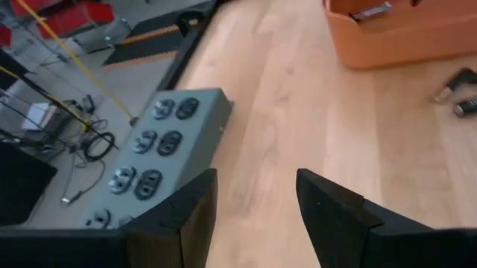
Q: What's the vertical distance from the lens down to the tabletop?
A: 21.2 cm
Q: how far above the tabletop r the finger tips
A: 11.8 cm
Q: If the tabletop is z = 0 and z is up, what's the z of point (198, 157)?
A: 2.4 cm
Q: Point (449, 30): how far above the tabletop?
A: 4.5 cm
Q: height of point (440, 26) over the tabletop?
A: 5.1 cm
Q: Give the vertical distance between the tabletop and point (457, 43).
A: 2.9 cm
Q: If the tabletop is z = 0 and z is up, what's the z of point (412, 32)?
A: 5.0 cm
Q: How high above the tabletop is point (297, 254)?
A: 0.0 cm
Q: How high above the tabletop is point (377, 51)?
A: 3.7 cm
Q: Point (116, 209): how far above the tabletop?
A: 4.1 cm
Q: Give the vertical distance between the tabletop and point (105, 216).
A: 4.3 cm
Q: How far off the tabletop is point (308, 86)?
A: 0.0 cm
